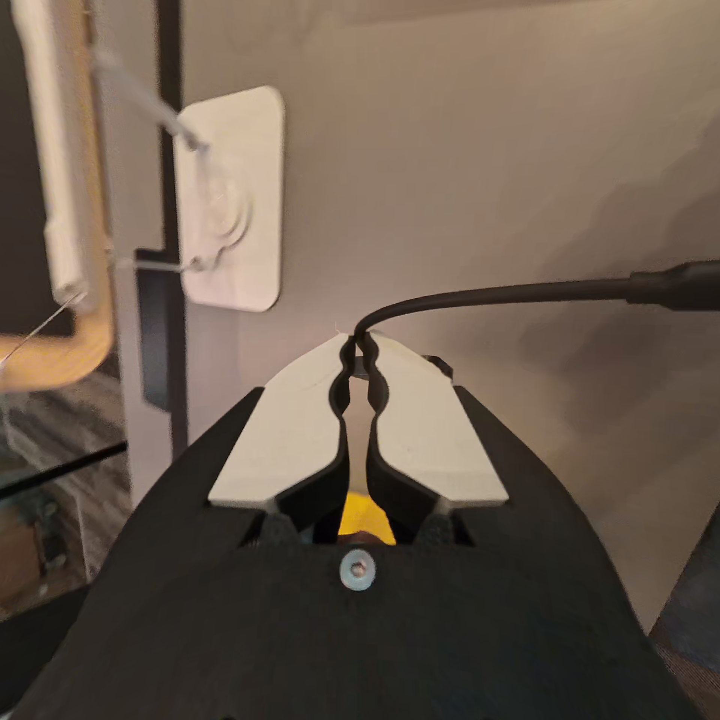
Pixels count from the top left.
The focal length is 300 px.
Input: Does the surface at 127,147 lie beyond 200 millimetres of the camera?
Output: Yes.
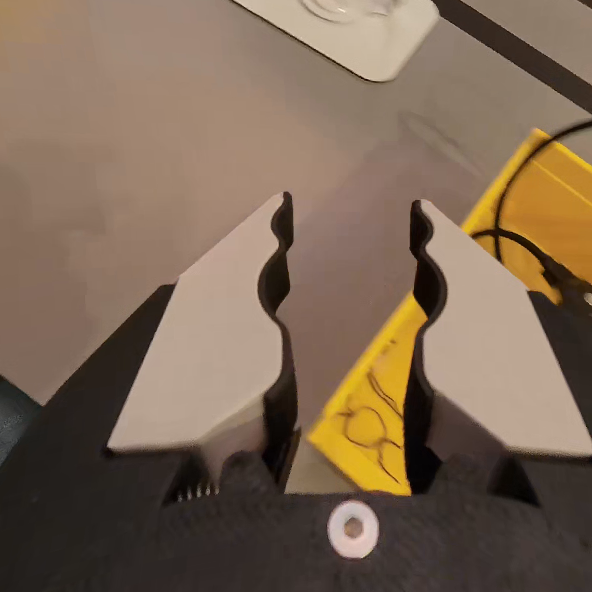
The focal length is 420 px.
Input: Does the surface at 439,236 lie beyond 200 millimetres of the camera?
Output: No.
